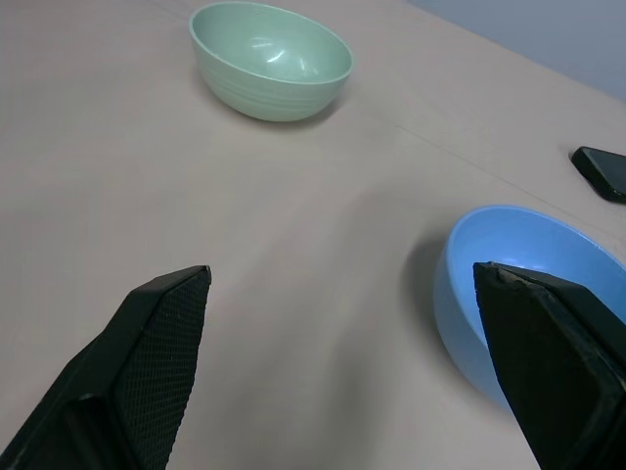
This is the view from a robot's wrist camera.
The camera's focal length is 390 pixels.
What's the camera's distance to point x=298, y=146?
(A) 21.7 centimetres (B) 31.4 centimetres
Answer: B
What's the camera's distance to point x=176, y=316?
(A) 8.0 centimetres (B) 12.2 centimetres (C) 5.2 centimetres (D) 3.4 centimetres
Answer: A
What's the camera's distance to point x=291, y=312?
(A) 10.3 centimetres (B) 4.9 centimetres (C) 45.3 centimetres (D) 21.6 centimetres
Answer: D
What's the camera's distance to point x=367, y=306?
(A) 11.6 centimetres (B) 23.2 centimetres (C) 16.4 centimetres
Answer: B
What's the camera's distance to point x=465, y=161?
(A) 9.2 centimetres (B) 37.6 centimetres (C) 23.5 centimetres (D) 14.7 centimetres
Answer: B
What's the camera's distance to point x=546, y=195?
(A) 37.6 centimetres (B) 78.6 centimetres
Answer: A
